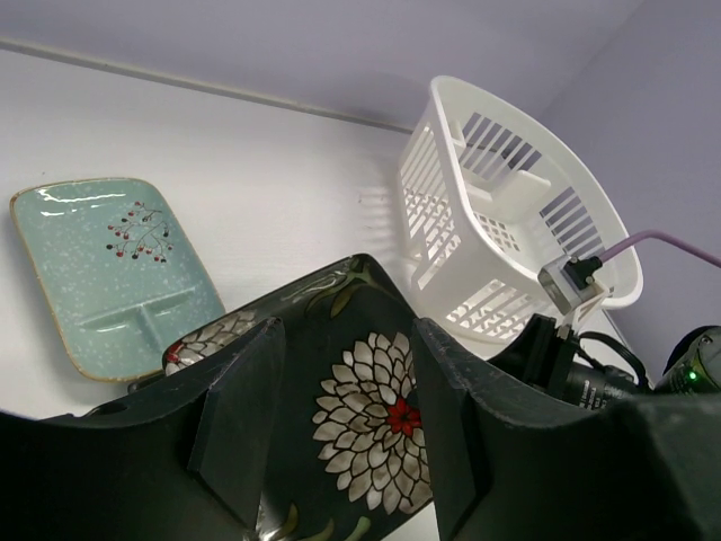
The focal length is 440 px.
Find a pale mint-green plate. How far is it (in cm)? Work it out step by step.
Pixel: (124, 278)
Opposite edges: (47, 298), (187, 241)
Span in pixels = sqrt((187 - 47)^2 + (298 - 241)^2) = 151 px
Real span: about 13.0 cm
Depth = focal length * real span / span in pixels = 440 * 13.0 / 151 = 37.9 cm
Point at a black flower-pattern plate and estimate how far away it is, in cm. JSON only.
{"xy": [346, 473], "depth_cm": 31.7}
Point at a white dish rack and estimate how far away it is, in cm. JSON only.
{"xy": [499, 197], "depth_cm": 76.1}
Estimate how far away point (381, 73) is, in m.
0.753
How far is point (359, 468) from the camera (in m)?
0.320
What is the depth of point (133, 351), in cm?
36.7
